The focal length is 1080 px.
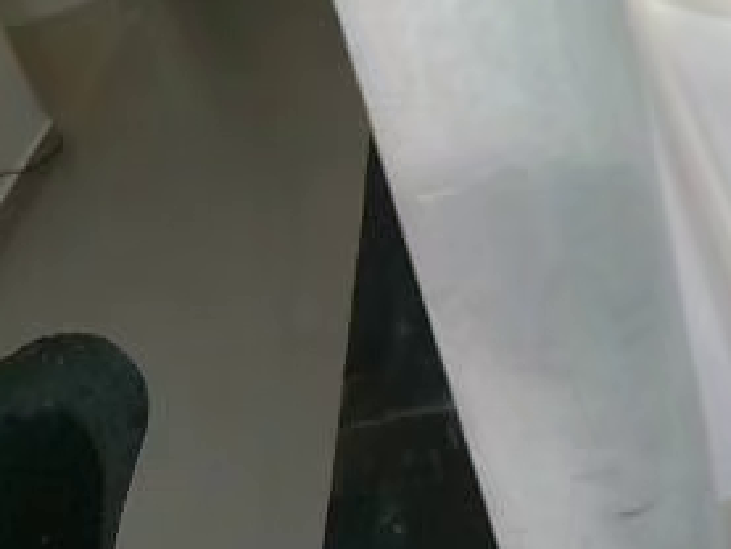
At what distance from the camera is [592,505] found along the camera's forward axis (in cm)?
15.3

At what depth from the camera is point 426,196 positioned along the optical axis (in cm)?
13.2

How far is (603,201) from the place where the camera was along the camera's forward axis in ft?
0.41

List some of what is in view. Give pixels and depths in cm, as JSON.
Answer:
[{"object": "leg", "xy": [481, 133], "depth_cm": 12.2}]

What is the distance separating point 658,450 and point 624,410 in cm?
1.0

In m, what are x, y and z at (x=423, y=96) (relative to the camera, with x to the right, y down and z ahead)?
(0.007, -0.020, 0.122)

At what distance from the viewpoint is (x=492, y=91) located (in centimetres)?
11.9

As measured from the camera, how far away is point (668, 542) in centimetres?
15.9

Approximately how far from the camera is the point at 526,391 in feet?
0.47

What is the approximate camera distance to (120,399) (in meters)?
0.10

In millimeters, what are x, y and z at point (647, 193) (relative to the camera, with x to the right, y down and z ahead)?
(35, -10, 132)

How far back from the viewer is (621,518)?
6.07 inches
